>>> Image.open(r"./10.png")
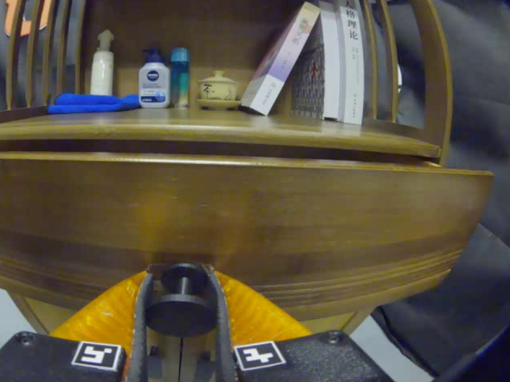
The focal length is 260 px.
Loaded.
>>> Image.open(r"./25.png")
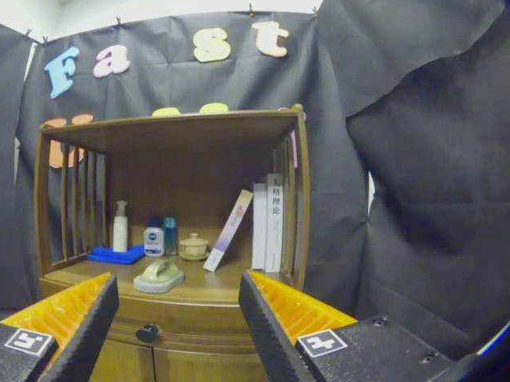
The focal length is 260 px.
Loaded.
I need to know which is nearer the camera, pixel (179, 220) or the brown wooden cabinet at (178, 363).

brown wooden cabinet at (178, 363)

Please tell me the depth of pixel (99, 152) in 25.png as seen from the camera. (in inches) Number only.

27.6

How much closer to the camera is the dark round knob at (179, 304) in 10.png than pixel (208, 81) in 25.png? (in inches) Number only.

42.6

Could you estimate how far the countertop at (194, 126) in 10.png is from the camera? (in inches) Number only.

7.1

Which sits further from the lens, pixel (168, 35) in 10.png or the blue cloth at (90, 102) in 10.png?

pixel (168, 35) in 10.png

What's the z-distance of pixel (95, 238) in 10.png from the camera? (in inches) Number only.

5.3

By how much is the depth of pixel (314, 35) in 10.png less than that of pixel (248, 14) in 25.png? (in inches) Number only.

34.2

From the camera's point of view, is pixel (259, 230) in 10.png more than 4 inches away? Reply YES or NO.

YES

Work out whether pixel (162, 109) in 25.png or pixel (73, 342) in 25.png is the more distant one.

pixel (162, 109) in 25.png

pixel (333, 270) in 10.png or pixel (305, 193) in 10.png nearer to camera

pixel (305, 193) in 10.png

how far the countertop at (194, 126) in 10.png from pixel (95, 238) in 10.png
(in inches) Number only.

4.4

